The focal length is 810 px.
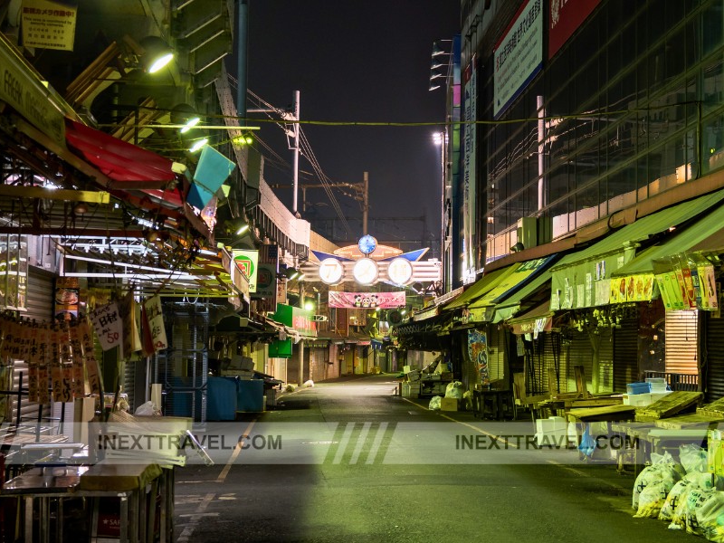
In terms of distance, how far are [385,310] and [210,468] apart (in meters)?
46.5

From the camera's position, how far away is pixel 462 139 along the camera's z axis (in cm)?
3413

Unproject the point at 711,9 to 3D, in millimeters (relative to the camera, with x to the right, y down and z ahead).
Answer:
(5996, -4490, 13865)

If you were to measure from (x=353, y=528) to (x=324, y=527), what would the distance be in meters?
0.34

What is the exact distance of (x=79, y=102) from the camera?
14.4m

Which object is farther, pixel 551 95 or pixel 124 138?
pixel 551 95

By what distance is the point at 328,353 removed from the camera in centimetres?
7221

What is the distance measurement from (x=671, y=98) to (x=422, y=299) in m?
40.4

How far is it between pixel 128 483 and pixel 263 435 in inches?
529

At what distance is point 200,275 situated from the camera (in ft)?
42.4

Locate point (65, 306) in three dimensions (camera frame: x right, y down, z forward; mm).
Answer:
(-4927, 580, 13512)

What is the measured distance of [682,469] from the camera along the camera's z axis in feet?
35.7

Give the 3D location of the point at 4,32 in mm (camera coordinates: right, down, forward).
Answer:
(-4689, -3136, 10652)

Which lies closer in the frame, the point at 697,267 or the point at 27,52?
the point at 697,267

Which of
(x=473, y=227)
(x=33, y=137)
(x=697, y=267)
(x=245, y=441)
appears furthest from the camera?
(x=473, y=227)

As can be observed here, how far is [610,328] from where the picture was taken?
58.4 feet

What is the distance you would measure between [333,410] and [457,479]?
1630 cm

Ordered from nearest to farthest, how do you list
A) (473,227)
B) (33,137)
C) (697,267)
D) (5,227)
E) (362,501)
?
(33,137) → (5,227) → (697,267) → (362,501) → (473,227)

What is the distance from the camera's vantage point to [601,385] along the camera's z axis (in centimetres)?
1861

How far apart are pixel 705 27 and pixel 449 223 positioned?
25340 mm

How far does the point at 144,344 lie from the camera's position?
33.6 ft

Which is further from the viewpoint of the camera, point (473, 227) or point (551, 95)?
point (473, 227)

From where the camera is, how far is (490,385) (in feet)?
82.7
